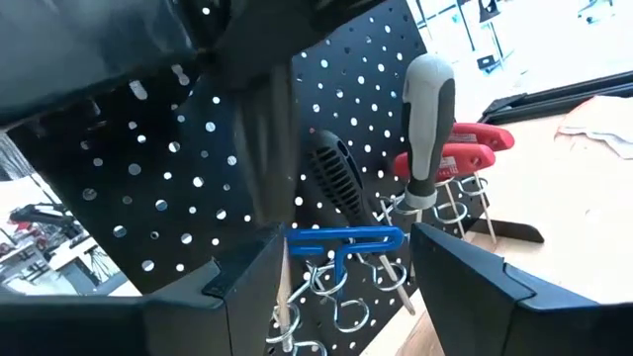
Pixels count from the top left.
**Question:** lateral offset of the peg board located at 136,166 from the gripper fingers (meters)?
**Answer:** 0.11 m to the left

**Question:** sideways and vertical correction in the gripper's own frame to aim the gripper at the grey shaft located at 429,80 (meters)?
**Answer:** 0.05 m to the right, 0.05 m up

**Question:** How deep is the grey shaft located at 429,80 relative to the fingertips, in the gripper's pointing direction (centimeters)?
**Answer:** 8 cm

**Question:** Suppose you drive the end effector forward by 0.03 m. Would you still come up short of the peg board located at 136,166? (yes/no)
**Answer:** yes

